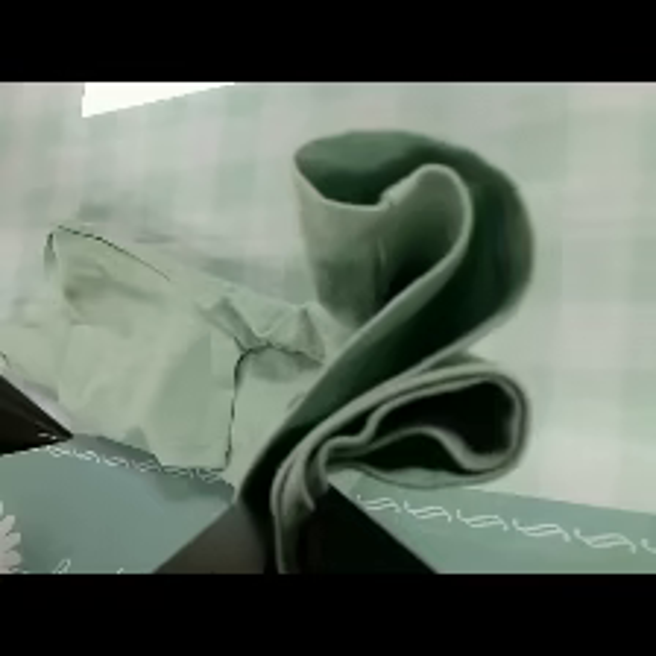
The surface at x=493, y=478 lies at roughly 41 centimetres from the camera.
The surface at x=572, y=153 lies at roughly 41 centimetres from the camera.
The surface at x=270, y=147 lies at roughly 52 centimetres from the camera.
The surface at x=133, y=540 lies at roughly 55 centimetres from the camera.
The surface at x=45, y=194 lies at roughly 65 centimetres from the camera.
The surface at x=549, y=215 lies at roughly 41 centimetres from the camera.
